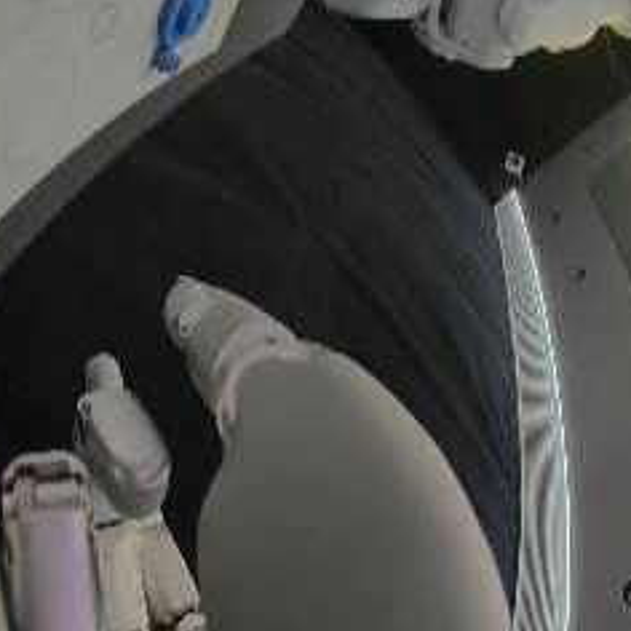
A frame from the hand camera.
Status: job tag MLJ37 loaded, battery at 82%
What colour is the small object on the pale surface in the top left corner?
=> The small object there is blue.
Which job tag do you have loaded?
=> Job tag MLJ37.
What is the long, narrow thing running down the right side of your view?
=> It is a shiny, ribbed strip that runs along the edge of the dark area.
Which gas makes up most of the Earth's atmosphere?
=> Nitrogen makes up most of the Earth's atmosphere.
What's the z-distance of the point @ (185, 12) from the camera?
=> Around 26.0cm
Which is the more faraway one, the spot at (12, 84) or the spot at (14, 153)?
=> The spot at (14, 153)
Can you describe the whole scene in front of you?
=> A large dark, cloth-like area fills the middle of the view, with smooth grey mechanical parts reaching in from the bottom. A pale surface holding a small object is in the upper left corner, and a grey surface lies along the right. More light-coloured parts are partly visible at the top.
